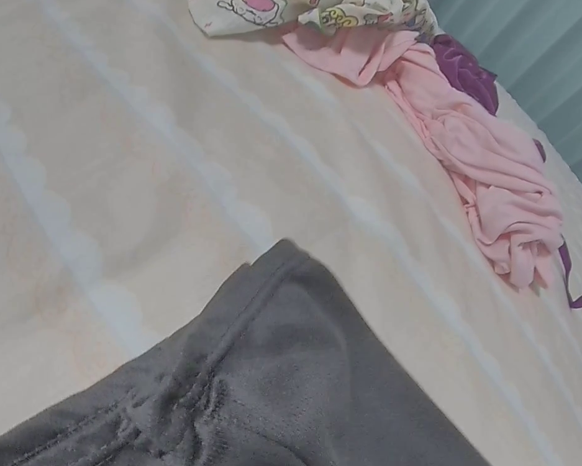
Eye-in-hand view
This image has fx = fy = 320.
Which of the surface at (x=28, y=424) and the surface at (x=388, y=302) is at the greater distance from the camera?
The surface at (x=388, y=302).

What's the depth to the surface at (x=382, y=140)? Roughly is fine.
281 mm.

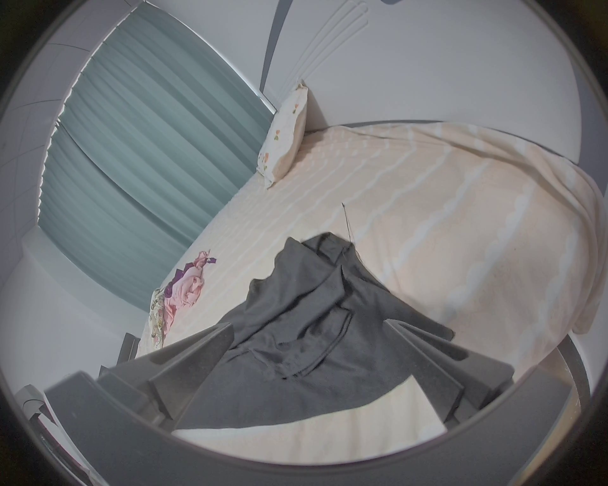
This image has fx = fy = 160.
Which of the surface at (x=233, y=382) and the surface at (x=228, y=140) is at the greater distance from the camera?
The surface at (x=228, y=140).

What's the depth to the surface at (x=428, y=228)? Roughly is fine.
166 mm.

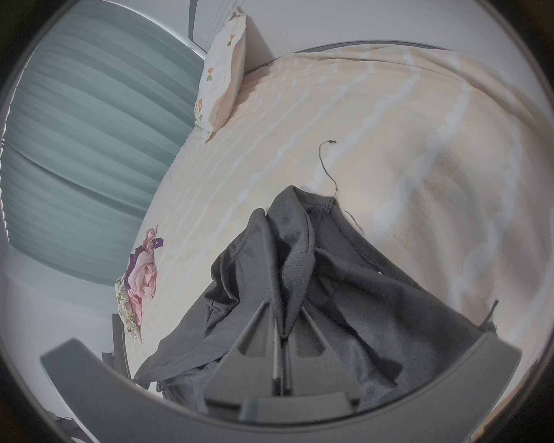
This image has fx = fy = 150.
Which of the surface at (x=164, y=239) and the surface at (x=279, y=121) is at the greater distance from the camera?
The surface at (x=164, y=239).

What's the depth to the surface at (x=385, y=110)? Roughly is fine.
120 mm.

